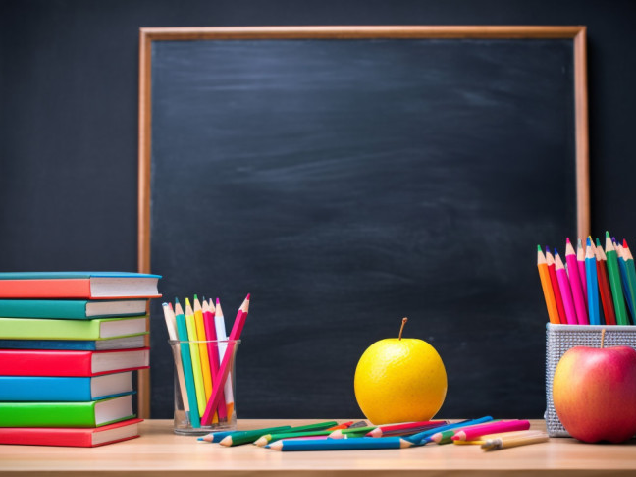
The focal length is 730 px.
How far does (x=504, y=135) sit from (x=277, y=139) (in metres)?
0.47

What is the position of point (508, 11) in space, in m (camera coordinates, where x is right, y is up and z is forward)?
(0.40, 0.48, 1.52)

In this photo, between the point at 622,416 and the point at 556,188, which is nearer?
the point at 622,416

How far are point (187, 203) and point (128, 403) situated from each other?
22.9 inches

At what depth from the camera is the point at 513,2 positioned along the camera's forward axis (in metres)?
1.52

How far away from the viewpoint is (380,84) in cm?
150

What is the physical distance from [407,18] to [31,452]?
110 centimetres

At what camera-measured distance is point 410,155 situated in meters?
1.49

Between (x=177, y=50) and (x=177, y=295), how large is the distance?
0.51m

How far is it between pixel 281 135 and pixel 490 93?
441mm

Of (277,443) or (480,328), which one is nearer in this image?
(277,443)

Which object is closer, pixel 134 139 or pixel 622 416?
pixel 622 416

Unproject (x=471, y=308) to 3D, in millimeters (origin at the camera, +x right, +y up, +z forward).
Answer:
(313, -143, 1473)

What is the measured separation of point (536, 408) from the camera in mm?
1472

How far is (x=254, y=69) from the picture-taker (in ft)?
4.98

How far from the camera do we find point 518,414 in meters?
1.47

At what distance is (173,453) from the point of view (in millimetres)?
854

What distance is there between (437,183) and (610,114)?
0.39 m

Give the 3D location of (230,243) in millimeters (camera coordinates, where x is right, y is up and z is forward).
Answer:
(-181, -11, 1500)

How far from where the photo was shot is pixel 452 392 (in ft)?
4.84

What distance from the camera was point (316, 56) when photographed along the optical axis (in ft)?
4.97
